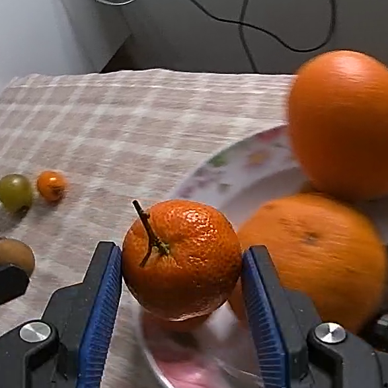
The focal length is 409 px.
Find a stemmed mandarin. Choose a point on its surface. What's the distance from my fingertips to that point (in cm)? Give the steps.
Where the fingertips would meet: at (180, 265), depth ≈ 12.9 cm
Stemmed mandarin: at (183, 259), depth ≈ 11.3 cm
Forward = object depth − fingertip depth = 11.3 − 12.9 = -1.6 cm
Right of the fingertips ≈ 0.1 cm
Down from the fingertips ≈ -0.7 cm
Distance = √(forward² + right² + down²) = √((-1.6)² + 0.1² + (-0.7)²) = 1.7 cm
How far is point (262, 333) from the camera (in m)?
0.090
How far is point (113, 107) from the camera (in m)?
0.384
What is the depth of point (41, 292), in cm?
27.0
